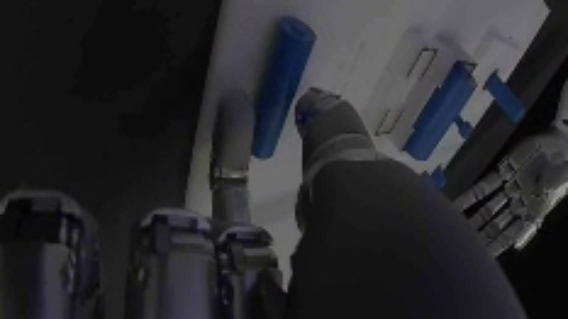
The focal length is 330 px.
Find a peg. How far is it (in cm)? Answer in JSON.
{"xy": [284, 84], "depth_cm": 12.9}
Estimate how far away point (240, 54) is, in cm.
12.1
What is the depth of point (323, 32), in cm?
13.9
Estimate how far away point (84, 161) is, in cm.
11.4
